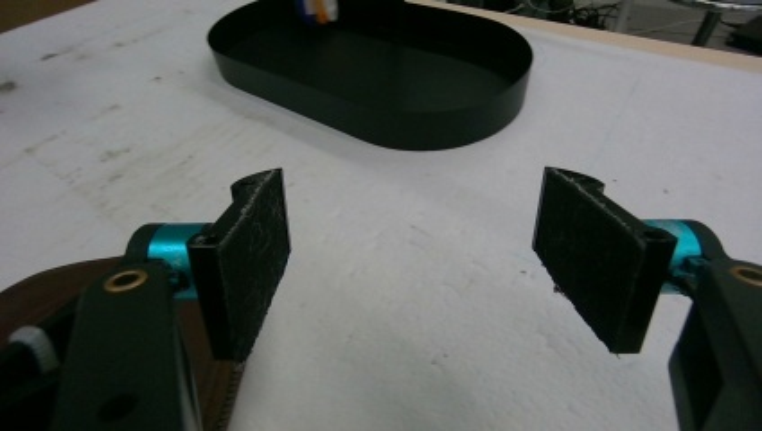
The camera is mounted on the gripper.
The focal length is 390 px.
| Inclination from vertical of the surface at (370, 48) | 89 degrees |
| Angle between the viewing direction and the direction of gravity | 43 degrees |
